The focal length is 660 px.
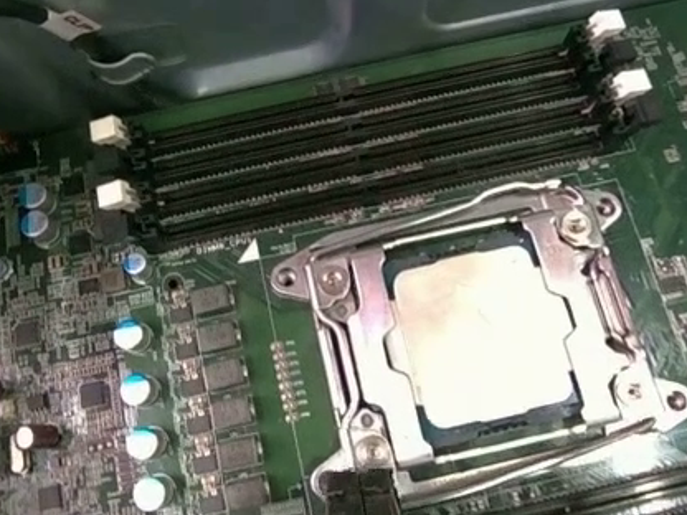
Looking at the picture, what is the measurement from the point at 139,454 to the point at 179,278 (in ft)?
0.161

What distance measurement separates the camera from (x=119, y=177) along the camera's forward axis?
0.590 feet

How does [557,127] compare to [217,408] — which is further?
[557,127]

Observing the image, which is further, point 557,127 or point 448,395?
point 557,127

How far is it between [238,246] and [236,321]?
0.022 meters

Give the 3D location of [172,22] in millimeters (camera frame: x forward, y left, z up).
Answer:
(172, 46, 63)

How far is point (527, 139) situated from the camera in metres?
0.197

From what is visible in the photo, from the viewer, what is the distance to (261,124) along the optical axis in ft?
0.642

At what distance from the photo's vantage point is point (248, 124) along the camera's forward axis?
0.196 m

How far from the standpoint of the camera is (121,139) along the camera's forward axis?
0.597 feet

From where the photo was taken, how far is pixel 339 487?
0.146m

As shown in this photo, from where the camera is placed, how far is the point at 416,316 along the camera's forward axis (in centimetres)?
17.6

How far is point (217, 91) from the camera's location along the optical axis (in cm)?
20.4

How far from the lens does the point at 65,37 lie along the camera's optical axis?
0.164 metres

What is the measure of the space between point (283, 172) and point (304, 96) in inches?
1.08

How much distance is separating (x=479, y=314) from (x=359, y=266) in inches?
1.36

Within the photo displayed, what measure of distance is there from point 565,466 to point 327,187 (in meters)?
0.099

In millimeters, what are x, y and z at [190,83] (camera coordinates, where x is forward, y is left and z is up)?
(199, 47, 54)

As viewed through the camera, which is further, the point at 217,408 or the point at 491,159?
the point at 491,159

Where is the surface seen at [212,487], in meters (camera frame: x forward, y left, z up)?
(0.171, 0.034, -0.060)

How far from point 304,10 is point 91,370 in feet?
0.381
